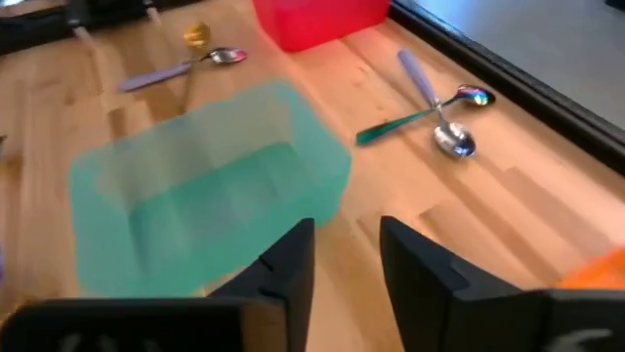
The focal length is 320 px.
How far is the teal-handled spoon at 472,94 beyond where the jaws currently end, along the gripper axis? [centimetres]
25.6cm

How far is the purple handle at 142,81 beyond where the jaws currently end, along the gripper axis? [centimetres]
32.2cm

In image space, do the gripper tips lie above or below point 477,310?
above

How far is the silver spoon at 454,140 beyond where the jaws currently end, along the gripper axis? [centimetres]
20.9cm

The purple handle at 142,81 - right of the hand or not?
no

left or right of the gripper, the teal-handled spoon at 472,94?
right

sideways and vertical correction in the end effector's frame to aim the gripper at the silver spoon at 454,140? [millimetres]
124mm right and 21mm down

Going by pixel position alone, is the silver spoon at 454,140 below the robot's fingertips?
no

